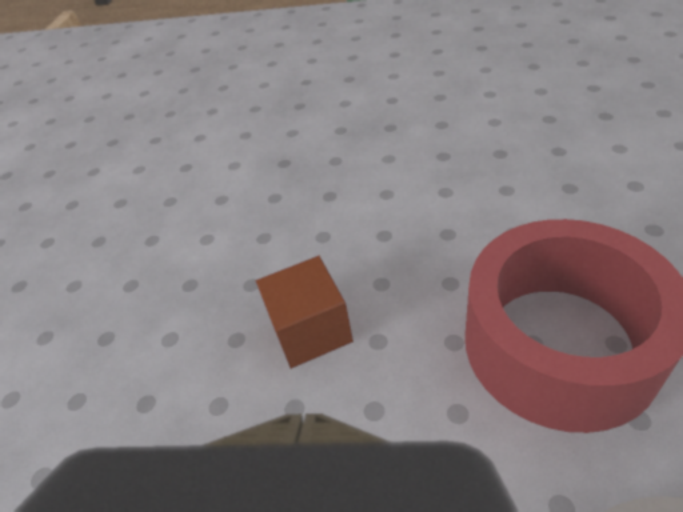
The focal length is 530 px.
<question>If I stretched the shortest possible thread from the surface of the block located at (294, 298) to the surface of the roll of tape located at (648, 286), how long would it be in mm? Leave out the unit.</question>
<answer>65</answer>
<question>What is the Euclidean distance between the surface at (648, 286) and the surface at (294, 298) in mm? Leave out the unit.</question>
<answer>183</answer>
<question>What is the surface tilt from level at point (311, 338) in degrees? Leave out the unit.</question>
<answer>90</answer>
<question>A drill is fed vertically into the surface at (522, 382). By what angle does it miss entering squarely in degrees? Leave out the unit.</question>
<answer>90</answer>
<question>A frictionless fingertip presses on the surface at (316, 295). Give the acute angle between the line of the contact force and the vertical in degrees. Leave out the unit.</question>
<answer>0</answer>
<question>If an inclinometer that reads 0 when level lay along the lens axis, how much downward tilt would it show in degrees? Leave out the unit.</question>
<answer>47</answer>
